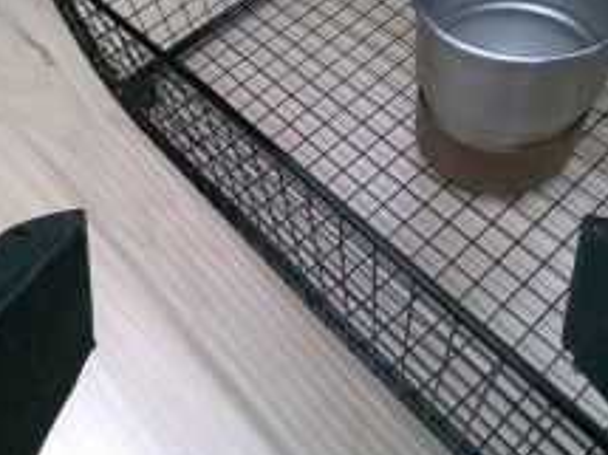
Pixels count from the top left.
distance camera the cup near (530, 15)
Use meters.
Roughly 0.26 meters.
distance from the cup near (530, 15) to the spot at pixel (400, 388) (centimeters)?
~16 centimeters
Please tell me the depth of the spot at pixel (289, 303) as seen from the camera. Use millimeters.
Approximately 261 millimeters.
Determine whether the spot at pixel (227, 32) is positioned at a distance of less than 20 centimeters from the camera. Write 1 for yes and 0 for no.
0
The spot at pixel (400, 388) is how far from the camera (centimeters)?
23 centimeters or so.
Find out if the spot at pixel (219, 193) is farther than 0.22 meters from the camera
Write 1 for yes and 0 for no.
1
